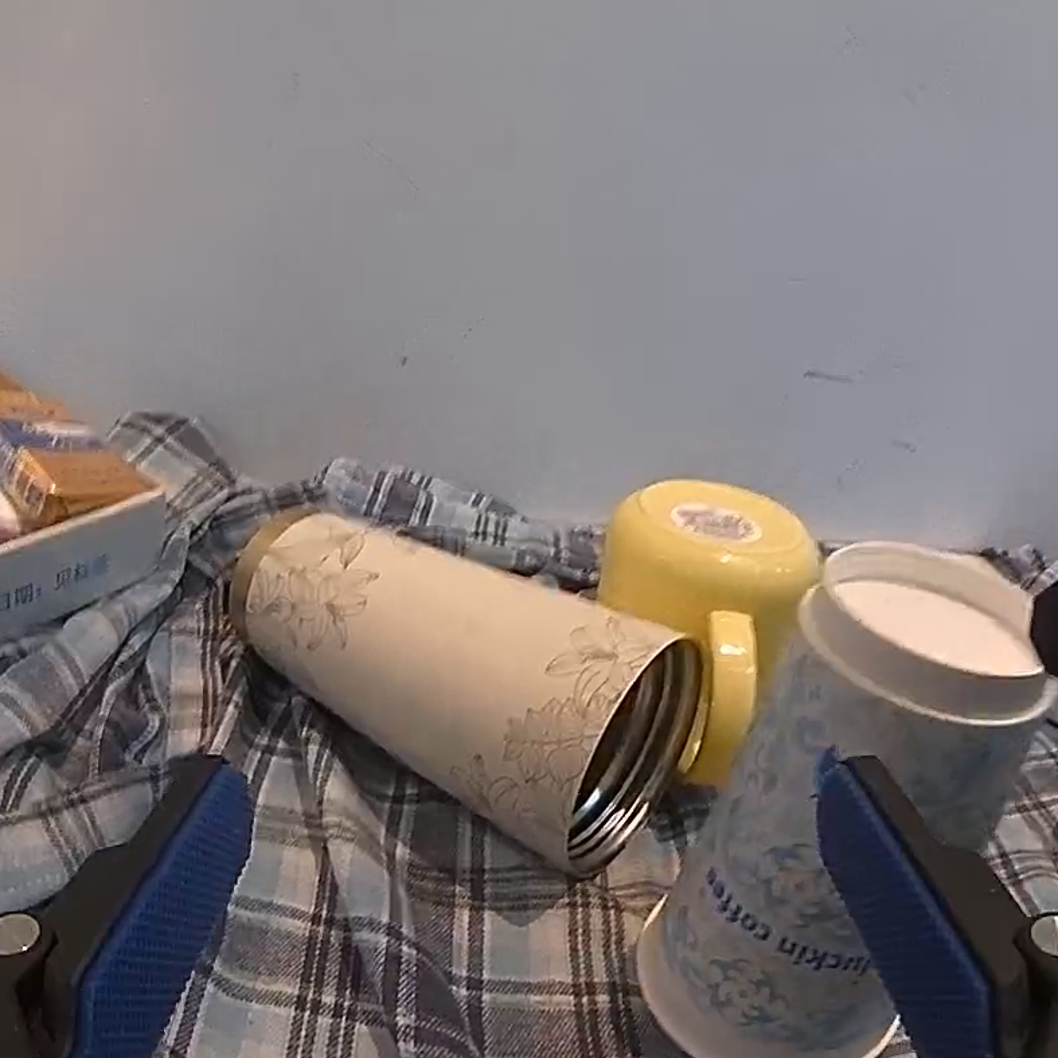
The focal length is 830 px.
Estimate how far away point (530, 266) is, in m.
0.43
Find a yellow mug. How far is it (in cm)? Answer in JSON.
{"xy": [719, 562], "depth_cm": 28.1}
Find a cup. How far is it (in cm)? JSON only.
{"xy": [547, 709], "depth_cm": 22.5}
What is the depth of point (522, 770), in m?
0.23
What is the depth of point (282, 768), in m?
0.28
